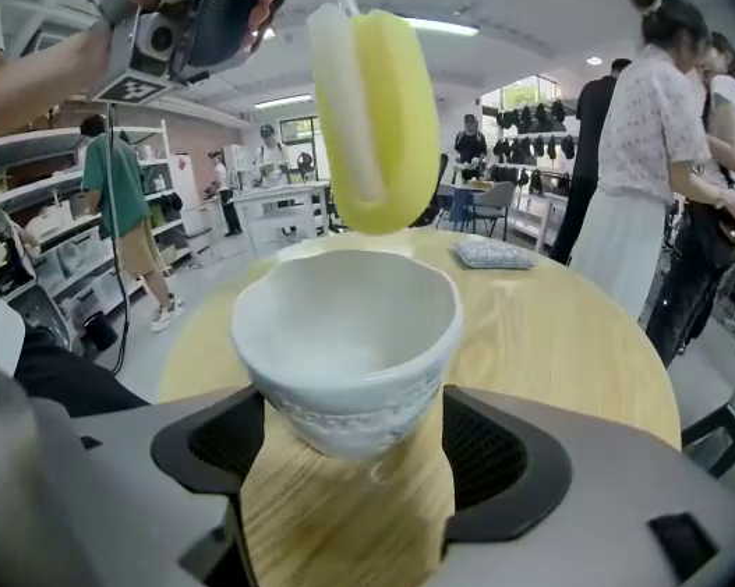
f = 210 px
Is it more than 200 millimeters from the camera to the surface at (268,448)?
no

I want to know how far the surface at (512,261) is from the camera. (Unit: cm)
about 28.9 centimeters

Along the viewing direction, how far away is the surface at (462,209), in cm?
about 236.2 centimeters

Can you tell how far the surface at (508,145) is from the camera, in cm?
about 232.9 centimeters

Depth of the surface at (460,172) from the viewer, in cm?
about 231.4 centimeters

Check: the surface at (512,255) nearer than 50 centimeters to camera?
yes

